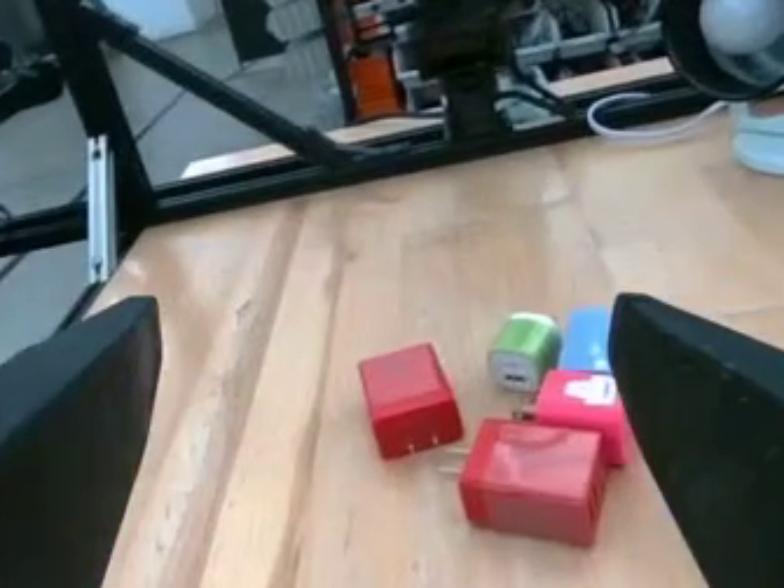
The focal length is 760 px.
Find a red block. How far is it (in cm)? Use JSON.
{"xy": [408, 392], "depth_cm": 39.3}
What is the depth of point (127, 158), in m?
0.77
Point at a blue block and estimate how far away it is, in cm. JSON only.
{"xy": [583, 343], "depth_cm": 39.0}
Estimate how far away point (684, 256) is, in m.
0.48
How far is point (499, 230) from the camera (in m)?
0.58
